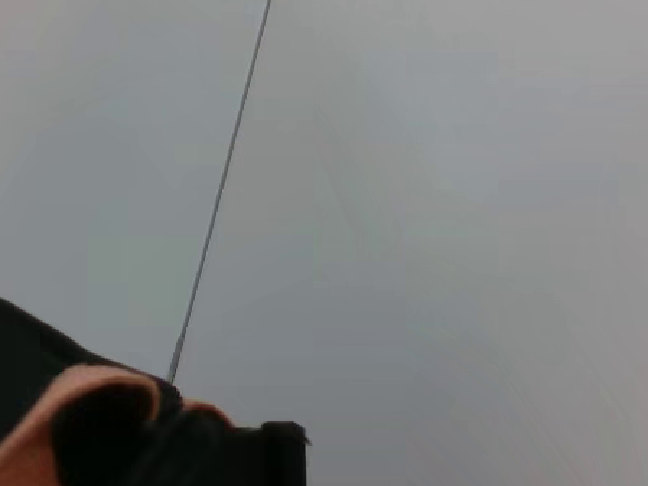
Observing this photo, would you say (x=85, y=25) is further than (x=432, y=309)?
Yes

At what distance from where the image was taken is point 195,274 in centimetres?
58.7

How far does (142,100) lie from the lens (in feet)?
2.13

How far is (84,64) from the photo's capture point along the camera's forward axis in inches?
27.19

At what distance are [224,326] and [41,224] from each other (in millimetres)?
196

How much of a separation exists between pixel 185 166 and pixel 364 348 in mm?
196

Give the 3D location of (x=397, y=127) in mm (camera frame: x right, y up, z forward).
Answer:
(46, 72, 538)

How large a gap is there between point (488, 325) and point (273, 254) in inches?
5.92

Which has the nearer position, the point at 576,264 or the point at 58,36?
the point at 576,264

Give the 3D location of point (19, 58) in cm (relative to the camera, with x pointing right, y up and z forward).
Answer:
(-25.6, 15.5, 73.4)

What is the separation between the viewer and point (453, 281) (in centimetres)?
49.3

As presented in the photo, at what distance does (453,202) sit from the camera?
19.90 inches

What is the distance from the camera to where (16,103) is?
719 mm

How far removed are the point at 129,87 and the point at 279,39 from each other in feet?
0.43

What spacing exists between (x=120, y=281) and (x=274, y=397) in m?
0.15

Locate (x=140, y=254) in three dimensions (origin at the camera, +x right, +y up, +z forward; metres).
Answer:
(-0.128, -0.008, 0.611)

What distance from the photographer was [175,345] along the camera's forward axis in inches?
22.86

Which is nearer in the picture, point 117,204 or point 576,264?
point 576,264

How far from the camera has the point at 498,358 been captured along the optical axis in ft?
1.54

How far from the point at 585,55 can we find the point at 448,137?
89 millimetres

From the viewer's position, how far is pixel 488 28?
52.4 centimetres
